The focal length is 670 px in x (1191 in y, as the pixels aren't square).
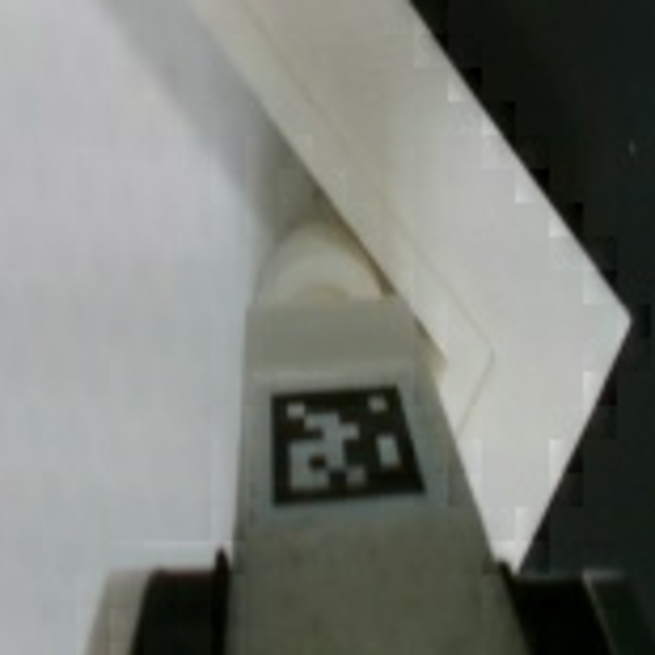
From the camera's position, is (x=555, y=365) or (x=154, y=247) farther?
(x=154, y=247)

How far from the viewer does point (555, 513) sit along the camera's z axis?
0.18m

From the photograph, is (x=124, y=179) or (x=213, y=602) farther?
(x=124, y=179)

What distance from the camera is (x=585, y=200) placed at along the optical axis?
0.17m

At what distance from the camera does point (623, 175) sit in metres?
0.17

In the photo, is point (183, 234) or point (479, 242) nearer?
point (479, 242)

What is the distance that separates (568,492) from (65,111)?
137mm

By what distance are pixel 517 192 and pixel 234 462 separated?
8.0cm

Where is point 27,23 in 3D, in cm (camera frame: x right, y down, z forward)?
(-7.1, -4.1, 15.6)

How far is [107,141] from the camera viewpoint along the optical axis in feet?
0.53

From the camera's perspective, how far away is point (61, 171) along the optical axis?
161mm

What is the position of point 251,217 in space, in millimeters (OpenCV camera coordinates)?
(-19, -15, 163)

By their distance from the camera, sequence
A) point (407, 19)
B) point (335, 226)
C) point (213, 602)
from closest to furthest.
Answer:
point (213, 602) < point (407, 19) < point (335, 226)

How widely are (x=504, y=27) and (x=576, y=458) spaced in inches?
2.57

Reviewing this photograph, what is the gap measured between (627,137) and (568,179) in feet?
0.05

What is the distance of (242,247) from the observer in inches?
6.47

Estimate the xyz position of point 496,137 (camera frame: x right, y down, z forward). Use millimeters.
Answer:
(35, -22, 137)

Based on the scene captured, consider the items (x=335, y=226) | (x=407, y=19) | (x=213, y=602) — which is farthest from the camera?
(x=335, y=226)

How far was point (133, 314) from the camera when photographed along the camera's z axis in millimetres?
166

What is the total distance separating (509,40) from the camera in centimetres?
16.1

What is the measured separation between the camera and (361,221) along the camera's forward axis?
0.14 metres

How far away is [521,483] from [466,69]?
0.06 metres

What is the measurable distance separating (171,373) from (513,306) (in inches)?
3.29
